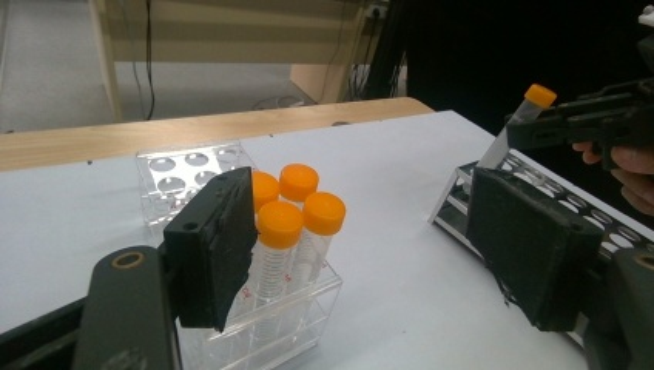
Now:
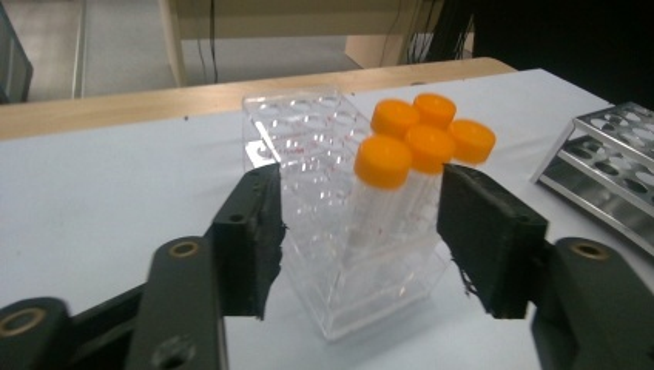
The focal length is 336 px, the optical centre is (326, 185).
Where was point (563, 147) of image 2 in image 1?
[451, 192]
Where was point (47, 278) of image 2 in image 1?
out of view
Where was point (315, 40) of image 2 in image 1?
[261, 65]
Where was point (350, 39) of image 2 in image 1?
[294, 67]
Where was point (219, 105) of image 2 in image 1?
[133, 146]
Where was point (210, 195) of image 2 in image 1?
[104, 248]
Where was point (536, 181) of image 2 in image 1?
[432, 222]
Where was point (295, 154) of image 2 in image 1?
hidden
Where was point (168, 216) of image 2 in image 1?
[52, 275]
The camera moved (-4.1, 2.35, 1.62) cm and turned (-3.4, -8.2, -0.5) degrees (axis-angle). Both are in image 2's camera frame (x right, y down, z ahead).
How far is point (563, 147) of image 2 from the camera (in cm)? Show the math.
Same point in image 1: (451, 192)
Lens distortion: small
With the camera's turn undone = (451, 192) rotated by (3.4, 8.2, 0.5) degrees = (509, 173)
Disparity in x = 509 - 563 = -54 px
Pixels from centre = 509 - 326 = 183 px
Depth = (focal length · move right - pixels from centre · move ahead) / disparity = (336 · (-4.1) - 183 · 1.62) / (-54) = (-1377.6 - 296.46) / (-54) = -1674.06 / (-54) = 31.0 cm
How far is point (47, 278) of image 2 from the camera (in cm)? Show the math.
Same point in image 1: out of view, so can't triangulate
Estimated depth ≈ 19.5 cm
